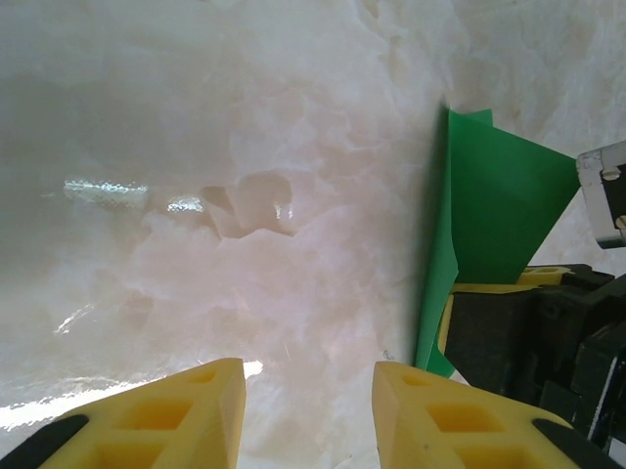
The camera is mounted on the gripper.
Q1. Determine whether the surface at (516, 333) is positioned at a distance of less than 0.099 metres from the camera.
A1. No.

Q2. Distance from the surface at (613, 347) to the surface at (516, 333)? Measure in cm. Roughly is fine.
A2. 3 centimetres

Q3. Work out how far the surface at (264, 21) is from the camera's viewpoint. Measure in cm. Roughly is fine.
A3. Maybe 15 centimetres.

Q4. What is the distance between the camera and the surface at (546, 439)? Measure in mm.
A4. It's about 59 millimetres away.

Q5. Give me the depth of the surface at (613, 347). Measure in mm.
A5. I'd say 127 millimetres.

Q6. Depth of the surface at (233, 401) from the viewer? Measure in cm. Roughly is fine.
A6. 8 centimetres, roughly.

